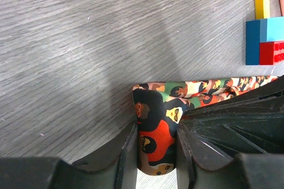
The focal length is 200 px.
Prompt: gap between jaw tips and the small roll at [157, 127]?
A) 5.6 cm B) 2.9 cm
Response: B)

